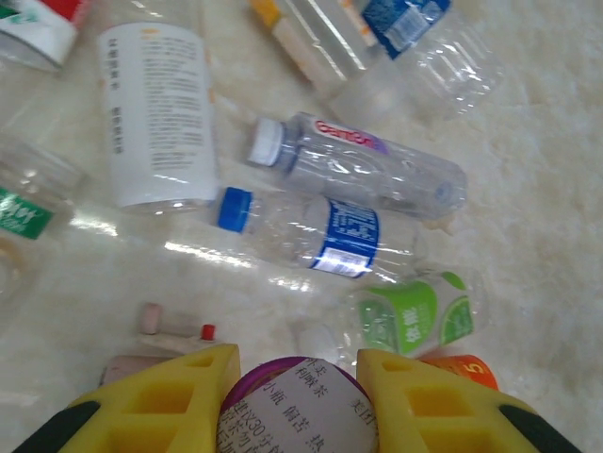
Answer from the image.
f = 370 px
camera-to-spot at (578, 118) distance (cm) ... 44
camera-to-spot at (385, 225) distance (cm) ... 28
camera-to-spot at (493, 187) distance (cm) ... 39
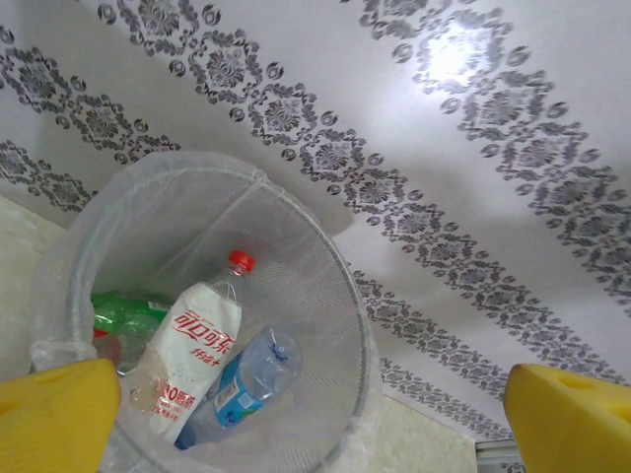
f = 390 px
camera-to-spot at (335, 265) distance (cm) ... 40
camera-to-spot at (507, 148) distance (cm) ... 33
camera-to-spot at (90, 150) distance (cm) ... 40
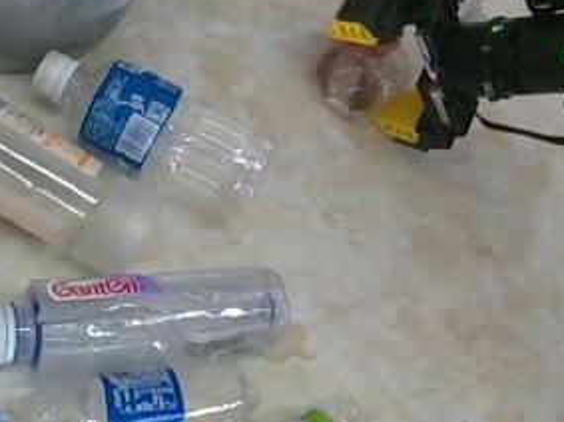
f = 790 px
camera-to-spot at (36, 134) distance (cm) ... 46
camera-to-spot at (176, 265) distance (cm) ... 53
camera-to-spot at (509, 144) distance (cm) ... 74
